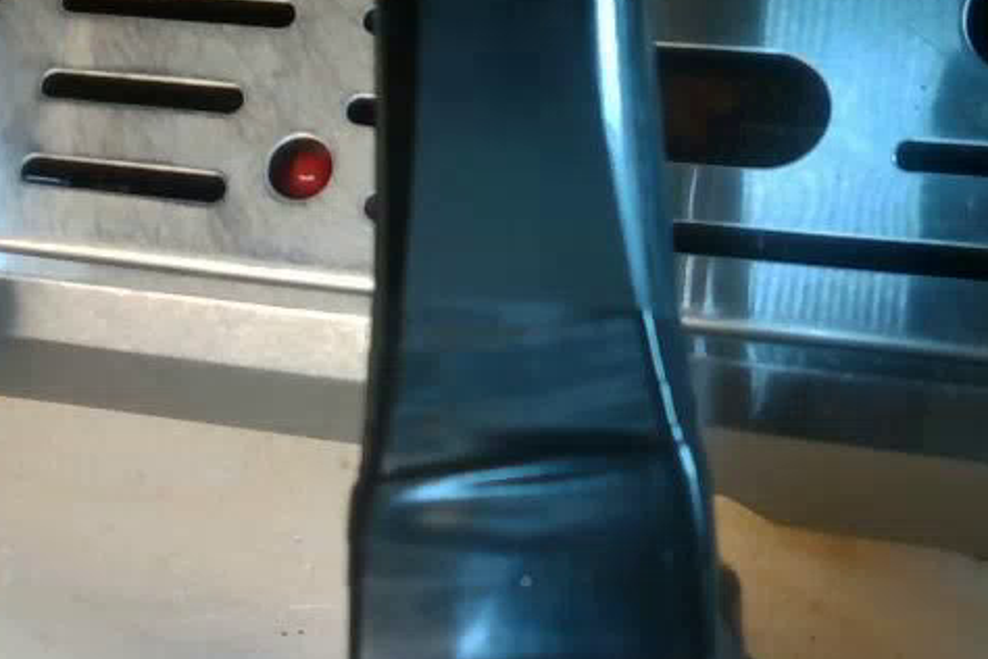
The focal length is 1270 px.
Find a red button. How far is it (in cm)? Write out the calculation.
Pixel: (301, 167)
Edge pixels: (269, 168), (332, 168)
Apparent size = 332 - 269 = 63 px
Real size ~ 1.1 cm
Distance = focal length * real size / apparent size = 1270 * 1.1 / 63 = 22.2 cm
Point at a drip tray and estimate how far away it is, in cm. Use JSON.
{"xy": [924, 151], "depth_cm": 19.1}
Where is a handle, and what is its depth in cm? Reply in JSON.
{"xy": [517, 336], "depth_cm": 9.2}
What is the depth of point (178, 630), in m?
0.257
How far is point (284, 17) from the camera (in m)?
0.215
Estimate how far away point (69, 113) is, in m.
0.217
